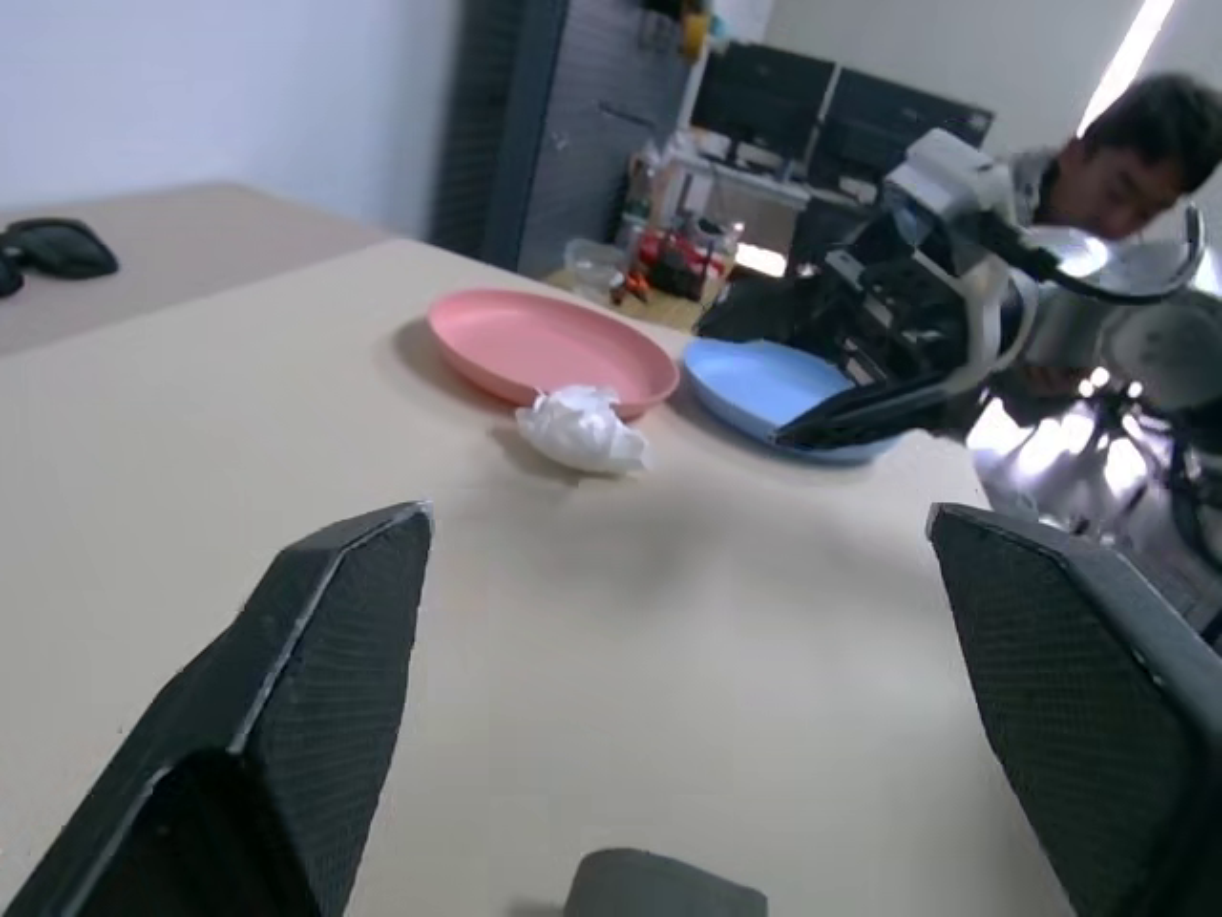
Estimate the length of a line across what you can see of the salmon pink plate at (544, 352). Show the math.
Physical span ≈ 18.3 cm
Endpoints: (434, 334), (677, 374)
Span in pixels = √((677 − 434)² + (374 − 334)²) = 246 px
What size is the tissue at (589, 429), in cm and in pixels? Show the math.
Physical span ≈ 6.6 cm
Endpoints: (520, 429), (631, 429)
Span in pixels = 631 − 520 = 111 px
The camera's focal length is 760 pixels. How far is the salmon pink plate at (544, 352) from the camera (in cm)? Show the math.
Depth = focal length × physical span / span in pixels = 760 × 18.3 / 246 = 56.5 cm
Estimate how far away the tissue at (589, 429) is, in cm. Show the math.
Depth = focal length × physical span / span in pixels = 760 × 6.6 / 111 = 45.2 cm
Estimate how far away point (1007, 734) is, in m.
0.08
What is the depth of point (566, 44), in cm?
103.0
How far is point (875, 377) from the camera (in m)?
0.34
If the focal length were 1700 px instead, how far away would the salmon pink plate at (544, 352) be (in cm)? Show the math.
Depth = focal length × physical span / span in pixels = 1700 × 18.3 / 246 = 126.5 cm
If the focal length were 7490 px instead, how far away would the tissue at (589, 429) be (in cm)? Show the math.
Depth = focal length × physical span / span in pixels = 7490 × 6.6 / 111 = 445.4 cm
